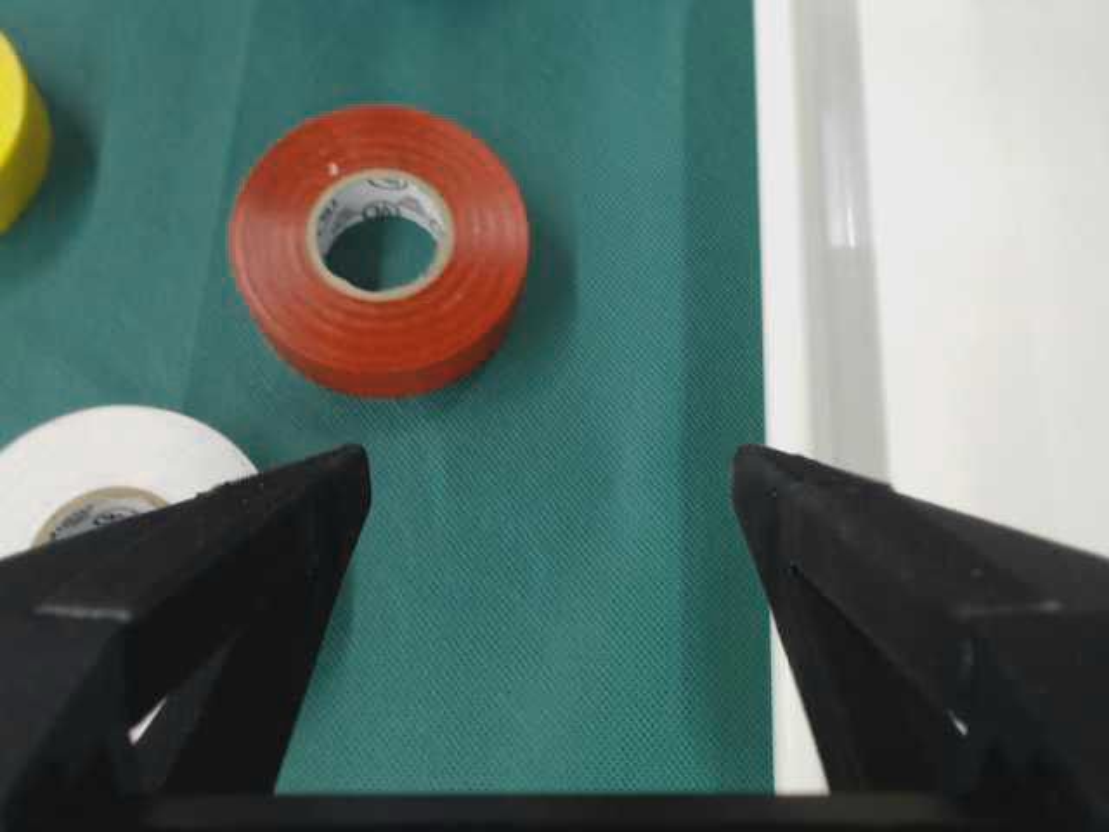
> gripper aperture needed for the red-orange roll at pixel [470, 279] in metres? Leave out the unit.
0.073
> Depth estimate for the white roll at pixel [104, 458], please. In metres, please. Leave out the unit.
0.255
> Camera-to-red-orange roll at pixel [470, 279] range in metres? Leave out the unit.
0.276
